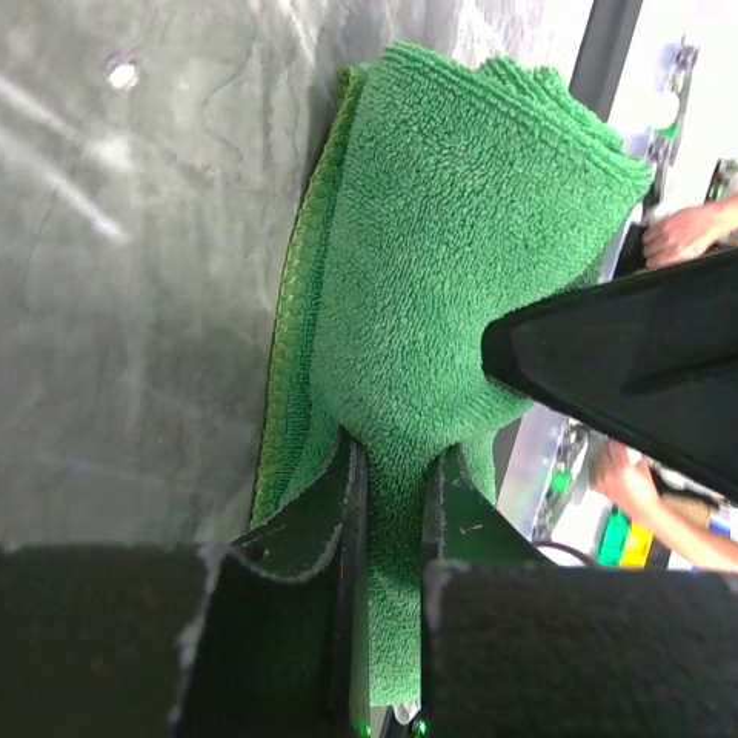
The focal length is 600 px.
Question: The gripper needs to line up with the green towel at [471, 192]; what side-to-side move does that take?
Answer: Right by 1.3 centimeters.

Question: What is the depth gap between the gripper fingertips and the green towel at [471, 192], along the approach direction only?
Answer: 2.1 centimeters.

